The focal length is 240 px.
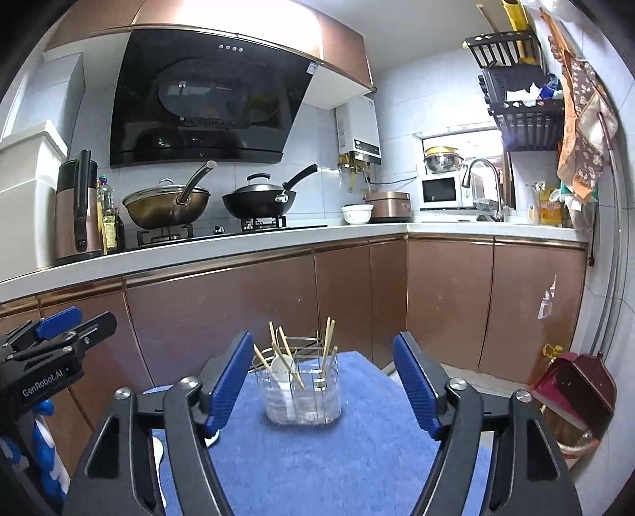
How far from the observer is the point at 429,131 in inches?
56.70

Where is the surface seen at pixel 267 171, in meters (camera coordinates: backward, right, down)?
(-1.240, -0.306, -0.540)

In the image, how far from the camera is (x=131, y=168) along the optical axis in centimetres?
75.9

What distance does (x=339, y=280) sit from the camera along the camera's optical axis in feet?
2.833

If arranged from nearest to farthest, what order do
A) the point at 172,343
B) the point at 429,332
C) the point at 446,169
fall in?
the point at 172,343 < the point at 429,332 < the point at 446,169

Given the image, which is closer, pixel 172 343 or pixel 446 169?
pixel 172 343

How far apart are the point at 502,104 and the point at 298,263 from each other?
1.062 metres

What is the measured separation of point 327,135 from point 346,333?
1.294 m

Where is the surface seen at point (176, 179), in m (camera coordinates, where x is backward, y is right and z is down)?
(-0.918, -0.677, -0.414)

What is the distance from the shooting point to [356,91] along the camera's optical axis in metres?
1.182

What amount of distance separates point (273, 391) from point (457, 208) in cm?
153.2

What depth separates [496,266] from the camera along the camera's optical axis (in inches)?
33.28

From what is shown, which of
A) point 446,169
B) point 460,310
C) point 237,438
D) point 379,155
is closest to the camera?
point 237,438

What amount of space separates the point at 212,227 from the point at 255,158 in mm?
415

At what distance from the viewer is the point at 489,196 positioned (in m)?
1.200

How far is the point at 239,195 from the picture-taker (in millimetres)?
863

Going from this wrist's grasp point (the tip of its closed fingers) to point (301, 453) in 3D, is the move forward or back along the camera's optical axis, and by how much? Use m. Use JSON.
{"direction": "forward", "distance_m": 0.186}

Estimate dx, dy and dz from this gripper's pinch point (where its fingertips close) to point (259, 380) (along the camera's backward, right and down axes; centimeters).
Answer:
(-25.7, -11.3, 15.7)

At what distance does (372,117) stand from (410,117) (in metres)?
0.299

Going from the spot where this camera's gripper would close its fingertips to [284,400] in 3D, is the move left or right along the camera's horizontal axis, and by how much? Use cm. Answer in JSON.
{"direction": "left", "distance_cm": 6.8}

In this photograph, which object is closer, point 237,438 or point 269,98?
point 237,438

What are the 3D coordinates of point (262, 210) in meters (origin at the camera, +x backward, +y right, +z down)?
(-0.913, -0.238, -0.231)

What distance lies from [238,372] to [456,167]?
1.715m

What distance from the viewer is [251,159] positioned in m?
1.118

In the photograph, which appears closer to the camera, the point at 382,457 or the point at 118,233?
the point at 382,457

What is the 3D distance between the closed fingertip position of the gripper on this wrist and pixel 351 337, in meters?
0.856

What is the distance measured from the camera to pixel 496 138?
1126 mm
